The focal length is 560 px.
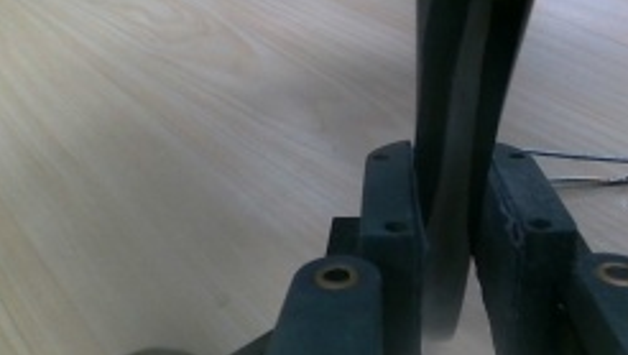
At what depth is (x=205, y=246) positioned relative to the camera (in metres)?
0.248

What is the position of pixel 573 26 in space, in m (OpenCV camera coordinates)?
(0.136, -0.080, 0.274)

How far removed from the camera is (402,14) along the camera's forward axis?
320 mm

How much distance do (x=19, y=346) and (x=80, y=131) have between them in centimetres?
12.7

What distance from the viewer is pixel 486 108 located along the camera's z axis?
7.5cm

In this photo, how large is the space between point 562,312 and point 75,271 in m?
0.232

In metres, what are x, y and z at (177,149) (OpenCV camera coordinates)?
(-0.068, -0.015, 0.295)

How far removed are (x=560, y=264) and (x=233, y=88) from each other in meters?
0.262

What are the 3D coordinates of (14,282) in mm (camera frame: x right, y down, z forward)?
(-130, 46, 267)

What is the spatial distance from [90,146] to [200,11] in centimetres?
12.3

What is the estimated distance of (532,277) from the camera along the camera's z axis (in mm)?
74

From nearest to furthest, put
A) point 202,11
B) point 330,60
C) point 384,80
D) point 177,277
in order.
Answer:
point 177,277, point 384,80, point 330,60, point 202,11

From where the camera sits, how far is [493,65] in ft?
0.228

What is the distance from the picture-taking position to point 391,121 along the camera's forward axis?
0.265 m

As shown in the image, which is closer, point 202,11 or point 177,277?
point 177,277

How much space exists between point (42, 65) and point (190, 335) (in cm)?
25.0

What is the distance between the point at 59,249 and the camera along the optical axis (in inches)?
10.72

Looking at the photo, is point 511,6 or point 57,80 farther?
point 57,80

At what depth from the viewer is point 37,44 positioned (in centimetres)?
40.9

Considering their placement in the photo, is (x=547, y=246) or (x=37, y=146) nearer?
(x=547, y=246)

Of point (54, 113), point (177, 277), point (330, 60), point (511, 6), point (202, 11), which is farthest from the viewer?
point (202, 11)

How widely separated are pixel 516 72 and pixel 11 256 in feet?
0.834

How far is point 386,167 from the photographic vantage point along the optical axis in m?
0.097
